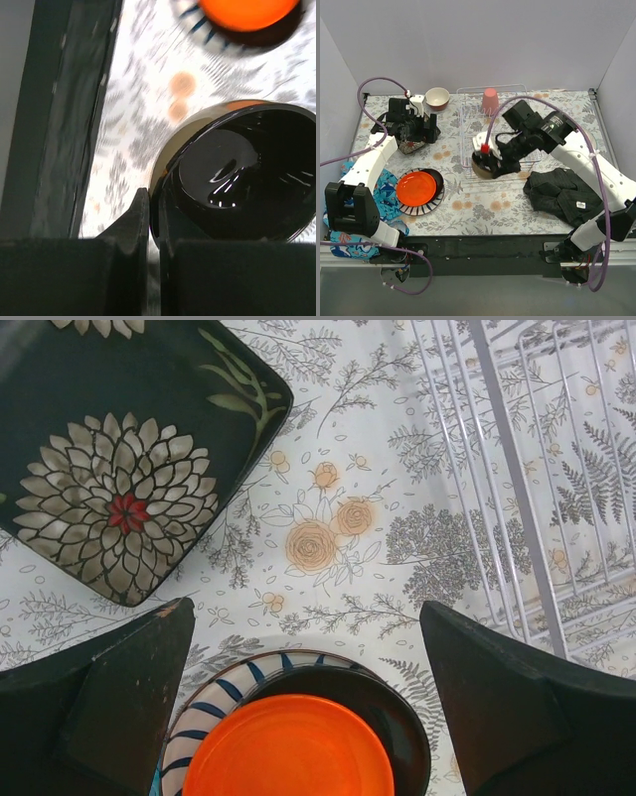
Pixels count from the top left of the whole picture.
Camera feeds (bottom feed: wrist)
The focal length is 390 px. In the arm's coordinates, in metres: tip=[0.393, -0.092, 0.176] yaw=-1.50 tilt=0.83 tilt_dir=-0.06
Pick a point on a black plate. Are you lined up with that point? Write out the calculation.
Black plate: at (402, 715)
Where the gripper would land if lowered vertically: (281, 573)
Error right in the picture ≈ 0.083 m
Error up in the picture ≈ -0.099 m
Picture right, in the arm's axes = (cos(yaw), sin(yaw)) = (cos(-1.50), sin(-1.50)) = (0.071, -0.997)
Picture up, in the arm's axes = (-sin(yaw), cos(yaw)) = (0.997, 0.071)
Move = error right × picture right + error up × picture up = 0.083 × (0.071, -0.997) + (-0.099) × (0.997, 0.071) = (-0.093, -0.090) m
New position = tip + move = (0.393, -0.092) + (-0.093, -0.090) = (0.300, -0.182) m
Length of the move = √((-0.093)² + (-0.090)²) = 0.129 m
Lined up (within 0.02 m)? 0.129 ≥ 0.02, so no
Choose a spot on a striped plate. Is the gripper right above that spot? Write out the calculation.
Striped plate: at (204, 691)
Where the gripper would land if lowered vertically: (281, 573)
Error right in the picture ≈ -0.058 m
Error up in the picture ≈ -0.088 m
Picture right, in the arm's axes = (cos(yaw), sin(yaw)) = (cos(-1.50), sin(-1.50)) = (0.071, -0.997)
Picture up, in the arm's axes = (-sin(yaw), cos(yaw)) = (0.997, 0.071)
Move = error right × picture right + error up × picture up = -0.058 × (0.071, -0.997) + (-0.088) × (0.997, 0.071) = (-0.092, 0.052) m
New position = tip + move = (0.393, -0.092) + (-0.092, 0.052) = (0.301, -0.040) m
Length of the move = √((-0.092)² + 0.052²) = 0.106 m
Lined up (within 0.02 m)? 0.106 ≥ 0.02, so no
